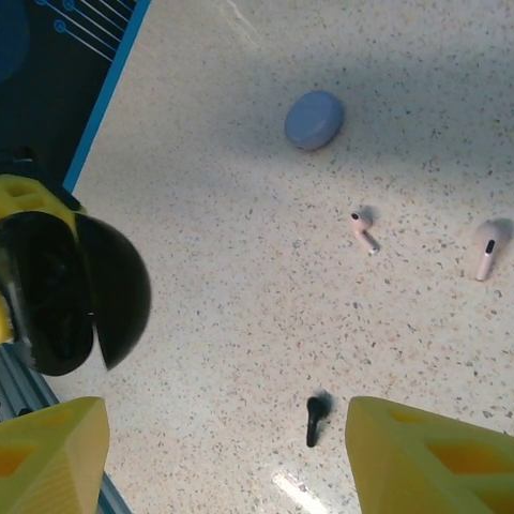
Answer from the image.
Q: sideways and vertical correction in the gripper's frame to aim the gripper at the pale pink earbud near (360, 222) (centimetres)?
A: 9.5 cm to the right, 3.2 cm down
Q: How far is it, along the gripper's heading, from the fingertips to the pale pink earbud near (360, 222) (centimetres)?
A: 20.6 cm
